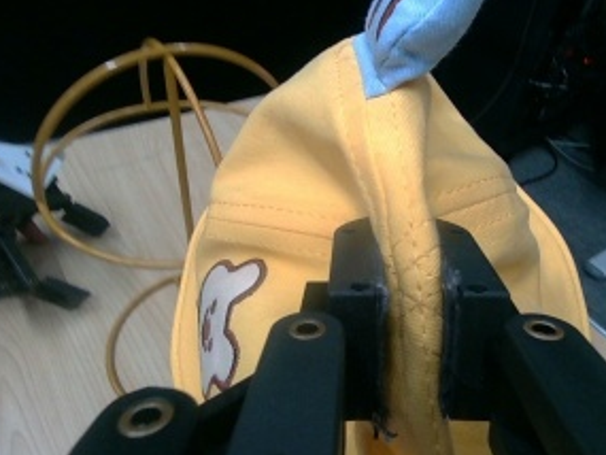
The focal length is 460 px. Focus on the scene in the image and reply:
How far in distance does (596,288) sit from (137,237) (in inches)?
51.63

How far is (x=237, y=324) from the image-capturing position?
0.129 metres

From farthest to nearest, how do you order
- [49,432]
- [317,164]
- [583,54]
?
[583,54]
[49,432]
[317,164]

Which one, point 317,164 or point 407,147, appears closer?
point 407,147

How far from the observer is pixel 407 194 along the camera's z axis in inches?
3.53

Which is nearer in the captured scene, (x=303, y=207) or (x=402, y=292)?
(x=402, y=292)

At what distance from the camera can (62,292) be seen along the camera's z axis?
41.4cm

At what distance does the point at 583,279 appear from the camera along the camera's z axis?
1301 mm

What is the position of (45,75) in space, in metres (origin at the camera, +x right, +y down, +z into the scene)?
(-0.693, -0.413, 1.340)

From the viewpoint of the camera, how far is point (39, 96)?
1376mm

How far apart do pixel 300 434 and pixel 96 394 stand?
38.0 cm

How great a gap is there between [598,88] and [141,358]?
194.0 cm

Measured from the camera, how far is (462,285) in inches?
2.98

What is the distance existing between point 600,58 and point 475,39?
71.2cm

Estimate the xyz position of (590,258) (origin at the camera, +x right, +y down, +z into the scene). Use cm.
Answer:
(91.1, 9.7, 137.3)

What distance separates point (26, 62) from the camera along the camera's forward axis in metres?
1.303

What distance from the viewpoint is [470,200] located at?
0.128 metres

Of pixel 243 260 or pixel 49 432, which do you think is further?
pixel 49 432

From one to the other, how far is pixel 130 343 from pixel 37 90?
1209mm

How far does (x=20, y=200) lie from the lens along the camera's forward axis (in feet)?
1.341

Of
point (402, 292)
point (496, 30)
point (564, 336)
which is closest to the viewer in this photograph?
point (564, 336)

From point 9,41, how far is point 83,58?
0.164 m

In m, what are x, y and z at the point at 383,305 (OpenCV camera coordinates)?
(0.014, 0.013, 0.078)
